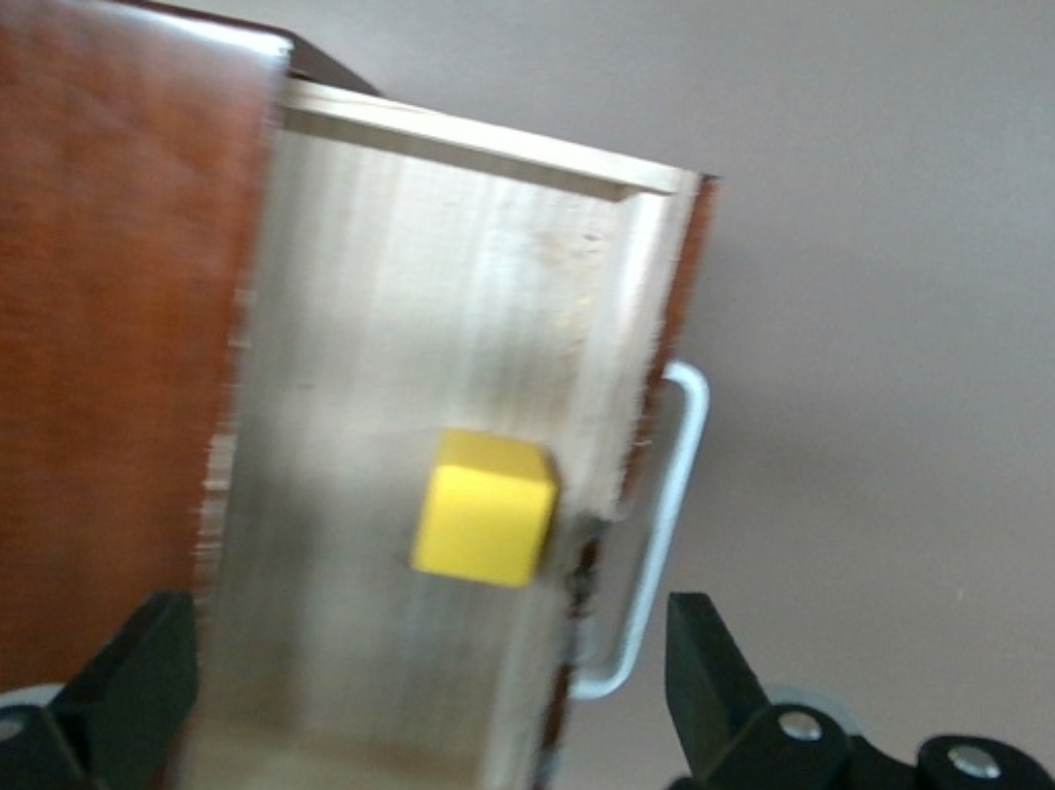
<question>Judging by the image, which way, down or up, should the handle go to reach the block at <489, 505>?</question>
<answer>up</answer>
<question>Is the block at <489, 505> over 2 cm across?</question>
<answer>yes</answer>
